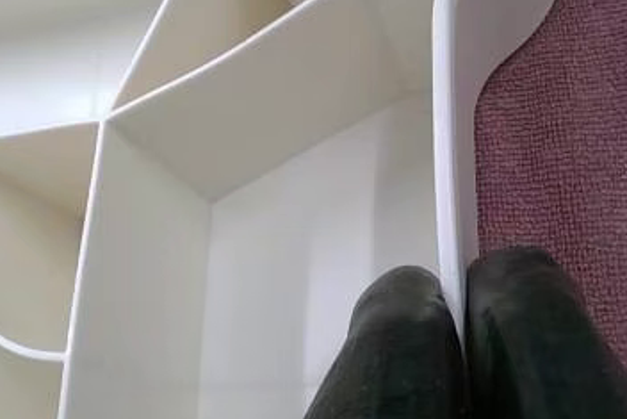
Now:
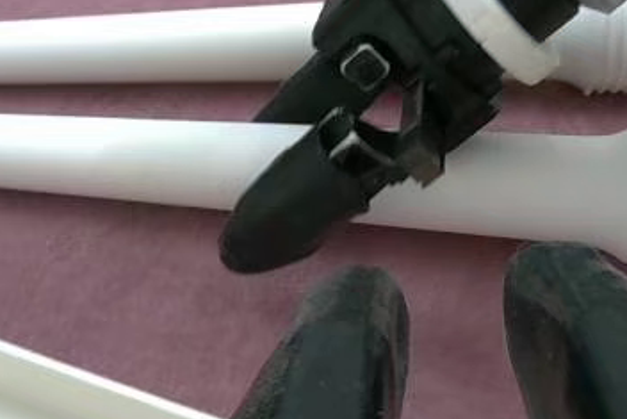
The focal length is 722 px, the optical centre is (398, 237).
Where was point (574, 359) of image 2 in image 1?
on the gripper
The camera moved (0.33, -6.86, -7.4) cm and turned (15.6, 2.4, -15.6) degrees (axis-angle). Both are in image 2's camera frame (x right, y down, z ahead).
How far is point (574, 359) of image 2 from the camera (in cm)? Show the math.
Same point in image 1: it moves with the camera, so can't triangulate
Depth by eye ≈ 7.1 cm
